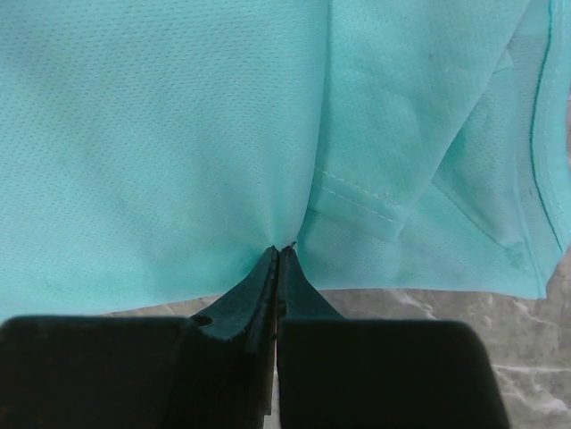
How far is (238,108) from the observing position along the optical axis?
110 millimetres

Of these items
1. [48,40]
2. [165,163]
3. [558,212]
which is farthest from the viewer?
[558,212]

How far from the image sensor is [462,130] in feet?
0.41

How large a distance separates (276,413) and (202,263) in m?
0.08

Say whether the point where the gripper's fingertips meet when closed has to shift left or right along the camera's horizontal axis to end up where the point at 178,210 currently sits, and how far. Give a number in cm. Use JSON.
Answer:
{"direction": "left", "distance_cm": 3.6}

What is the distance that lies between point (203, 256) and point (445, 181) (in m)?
0.10

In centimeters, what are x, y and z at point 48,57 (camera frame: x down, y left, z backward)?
(-4.2, 6.6, -9.3)

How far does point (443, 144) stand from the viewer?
0.412ft

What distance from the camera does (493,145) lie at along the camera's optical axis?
5.05 inches

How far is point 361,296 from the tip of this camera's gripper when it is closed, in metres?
0.05

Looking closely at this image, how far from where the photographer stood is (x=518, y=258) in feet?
0.50

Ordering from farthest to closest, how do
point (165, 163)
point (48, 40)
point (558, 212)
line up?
point (558, 212)
point (165, 163)
point (48, 40)

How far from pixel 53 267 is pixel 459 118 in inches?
6.22

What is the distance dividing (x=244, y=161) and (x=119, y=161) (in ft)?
0.13

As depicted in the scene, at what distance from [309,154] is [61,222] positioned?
0.09 m

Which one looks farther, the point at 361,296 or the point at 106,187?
the point at 361,296

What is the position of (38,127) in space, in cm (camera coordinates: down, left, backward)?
(-2.5, 7.5, -10.3)

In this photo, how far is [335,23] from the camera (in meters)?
0.10

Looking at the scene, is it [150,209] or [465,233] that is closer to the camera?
[150,209]

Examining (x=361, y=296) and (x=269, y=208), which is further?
(x=361, y=296)

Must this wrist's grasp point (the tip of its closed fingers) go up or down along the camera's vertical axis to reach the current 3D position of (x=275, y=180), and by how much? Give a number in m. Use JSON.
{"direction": "up", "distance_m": 0.030}

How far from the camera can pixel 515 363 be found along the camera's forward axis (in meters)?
0.19

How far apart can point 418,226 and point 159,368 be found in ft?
0.43

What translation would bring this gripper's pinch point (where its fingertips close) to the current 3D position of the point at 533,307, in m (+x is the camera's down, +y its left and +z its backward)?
(0.028, -0.124, -0.022)

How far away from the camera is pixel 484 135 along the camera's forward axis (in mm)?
127

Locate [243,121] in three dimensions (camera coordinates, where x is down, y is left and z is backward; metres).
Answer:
(-0.029, 0.016, -0.112)

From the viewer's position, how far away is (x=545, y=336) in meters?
0.18
